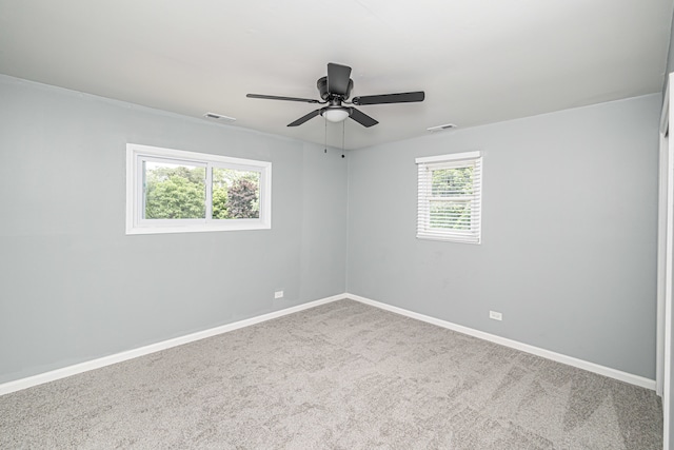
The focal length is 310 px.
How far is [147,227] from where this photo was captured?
3195 millimetres

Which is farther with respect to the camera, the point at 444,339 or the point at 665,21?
the point at 444,339

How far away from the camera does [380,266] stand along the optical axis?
4.68 meters

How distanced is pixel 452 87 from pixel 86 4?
7.80 ft

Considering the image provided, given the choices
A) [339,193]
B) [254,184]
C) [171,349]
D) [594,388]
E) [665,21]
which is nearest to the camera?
[665,21]

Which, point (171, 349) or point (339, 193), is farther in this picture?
point (339, 193)

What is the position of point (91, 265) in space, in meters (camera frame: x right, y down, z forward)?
(-2.22, 0.36, 2.80)

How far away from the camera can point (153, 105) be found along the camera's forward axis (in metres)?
3.03

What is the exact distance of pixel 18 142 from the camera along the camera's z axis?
246 centimetres

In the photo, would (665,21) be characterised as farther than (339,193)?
No

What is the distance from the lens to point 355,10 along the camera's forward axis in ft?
5.12

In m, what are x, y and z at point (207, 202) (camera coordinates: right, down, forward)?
(-1.52, -0.26, 3.65)

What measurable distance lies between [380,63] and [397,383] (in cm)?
250

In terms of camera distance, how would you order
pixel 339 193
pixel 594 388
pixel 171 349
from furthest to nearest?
pixel 339 193, pixel 171 349, pixel 594 388

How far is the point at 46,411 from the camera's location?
222 cm

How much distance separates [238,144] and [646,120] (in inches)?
157

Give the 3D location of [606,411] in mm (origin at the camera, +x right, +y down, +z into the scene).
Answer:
(1974, 1367, 2275)

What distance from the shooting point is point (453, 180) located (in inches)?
154

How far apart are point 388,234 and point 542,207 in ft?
6.49

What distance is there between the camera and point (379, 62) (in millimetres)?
2070

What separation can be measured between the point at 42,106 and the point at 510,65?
363cm

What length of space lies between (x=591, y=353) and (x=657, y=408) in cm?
59

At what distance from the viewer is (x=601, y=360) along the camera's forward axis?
9.24 ft
